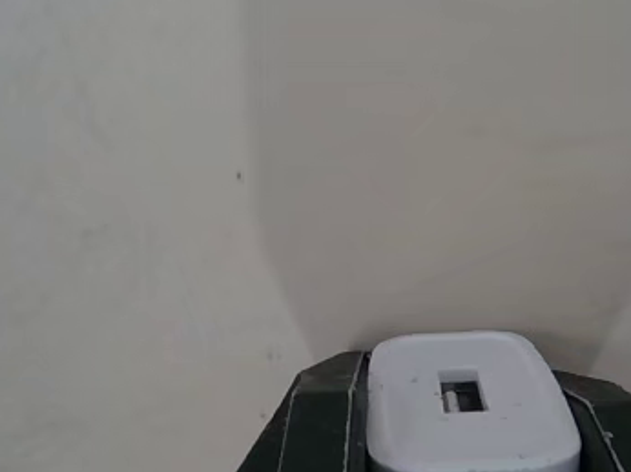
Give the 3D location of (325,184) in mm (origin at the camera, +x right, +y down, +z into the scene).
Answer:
(2, -7, 97)

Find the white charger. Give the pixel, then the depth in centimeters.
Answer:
(473, 458), 6.8 centimeters

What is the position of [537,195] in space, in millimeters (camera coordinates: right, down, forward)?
(29, -5, 93)

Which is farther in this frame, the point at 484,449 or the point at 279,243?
the point at 279,243

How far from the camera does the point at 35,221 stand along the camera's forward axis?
4.04 inches

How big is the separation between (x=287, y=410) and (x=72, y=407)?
48mm

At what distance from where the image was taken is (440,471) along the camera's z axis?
0.07 metres

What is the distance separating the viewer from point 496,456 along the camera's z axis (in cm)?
6.8

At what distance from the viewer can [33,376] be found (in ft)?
0.36

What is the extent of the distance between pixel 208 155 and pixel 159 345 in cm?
2.9

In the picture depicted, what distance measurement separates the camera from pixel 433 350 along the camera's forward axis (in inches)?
3.47

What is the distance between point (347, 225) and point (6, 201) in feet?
0.15

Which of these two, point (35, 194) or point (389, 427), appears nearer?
point (389, 427)

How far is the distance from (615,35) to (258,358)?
6.4 cm

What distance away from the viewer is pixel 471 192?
0.09m

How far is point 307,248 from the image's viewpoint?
99 millimetres

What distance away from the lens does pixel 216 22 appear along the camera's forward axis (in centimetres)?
9.3

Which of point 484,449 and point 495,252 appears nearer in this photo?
point 484,449
